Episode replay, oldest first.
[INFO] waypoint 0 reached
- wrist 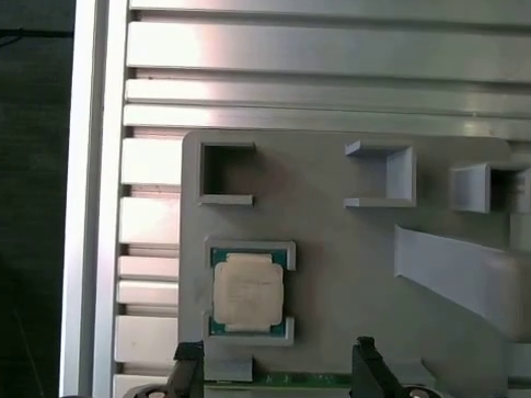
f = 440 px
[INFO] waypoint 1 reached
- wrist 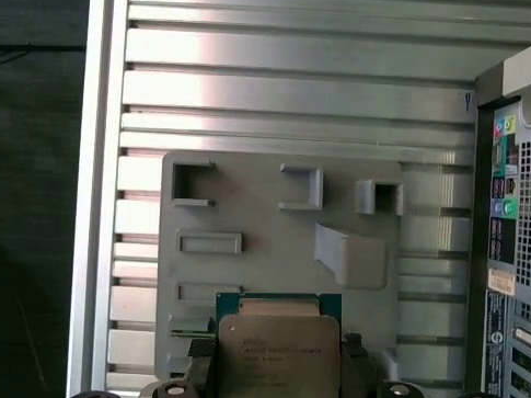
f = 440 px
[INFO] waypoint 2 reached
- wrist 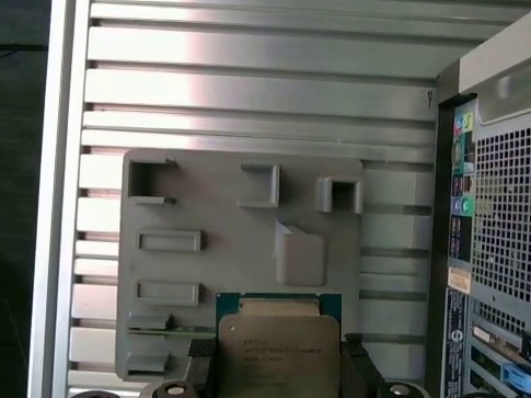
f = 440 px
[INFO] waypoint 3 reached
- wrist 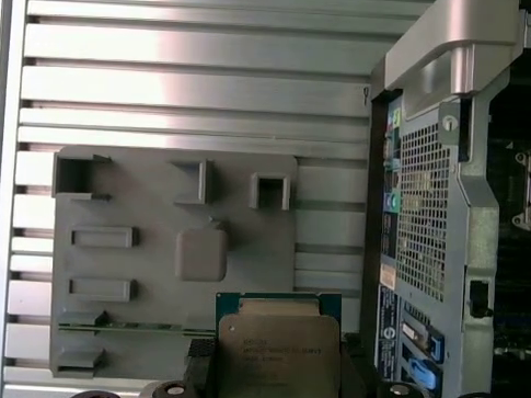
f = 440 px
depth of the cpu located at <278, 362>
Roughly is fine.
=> 15 cm
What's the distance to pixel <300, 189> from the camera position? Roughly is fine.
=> 40 cm
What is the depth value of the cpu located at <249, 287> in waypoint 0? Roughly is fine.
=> 27 cm
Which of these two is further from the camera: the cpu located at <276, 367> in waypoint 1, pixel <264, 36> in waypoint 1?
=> pixel <264, 36> in waypoint 1
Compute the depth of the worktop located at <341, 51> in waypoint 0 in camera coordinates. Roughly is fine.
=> 29 cm
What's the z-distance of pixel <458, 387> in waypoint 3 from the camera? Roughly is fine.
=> 24 cm
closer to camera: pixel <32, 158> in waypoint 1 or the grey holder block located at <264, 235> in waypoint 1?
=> the grey holder block located at <264, 235> in waypoint 1
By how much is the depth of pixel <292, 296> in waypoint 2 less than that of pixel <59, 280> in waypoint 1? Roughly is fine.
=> 106 cm
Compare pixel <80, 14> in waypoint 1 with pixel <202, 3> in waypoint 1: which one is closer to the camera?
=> pixel <202, 3> in waypoint 1
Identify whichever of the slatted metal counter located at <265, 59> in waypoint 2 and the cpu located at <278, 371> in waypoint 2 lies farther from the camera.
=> the slatted metal counter
